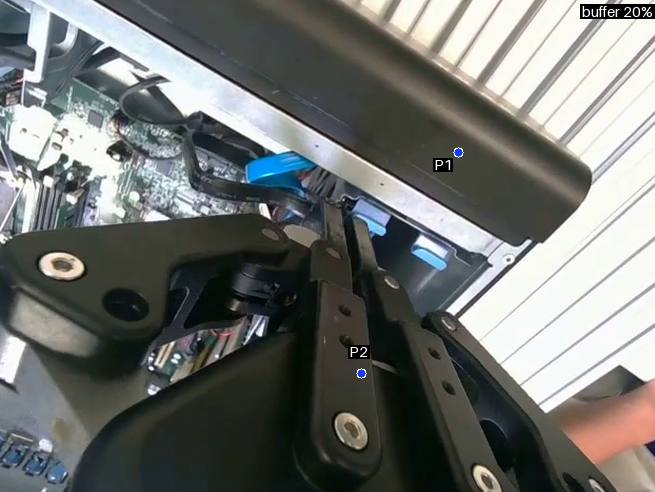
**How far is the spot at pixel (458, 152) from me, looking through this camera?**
around 149 mm

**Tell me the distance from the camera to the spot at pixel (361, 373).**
around 80 mm

